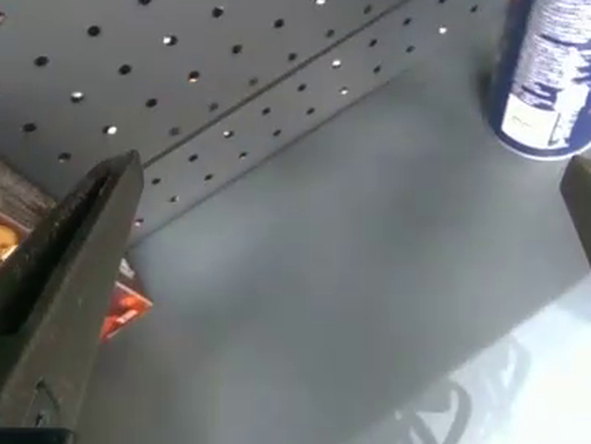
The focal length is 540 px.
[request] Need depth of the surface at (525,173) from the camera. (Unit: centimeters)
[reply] Around 29.2 centimeters
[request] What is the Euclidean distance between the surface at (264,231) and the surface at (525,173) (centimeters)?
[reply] Around 14.7 centimeters
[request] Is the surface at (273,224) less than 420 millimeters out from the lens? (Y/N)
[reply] Y
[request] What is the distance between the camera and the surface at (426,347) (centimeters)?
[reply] Around 26.1 centimeters
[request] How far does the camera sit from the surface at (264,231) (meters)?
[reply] Around 0.302 meters
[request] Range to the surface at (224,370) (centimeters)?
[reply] Around 27.2 centimeters
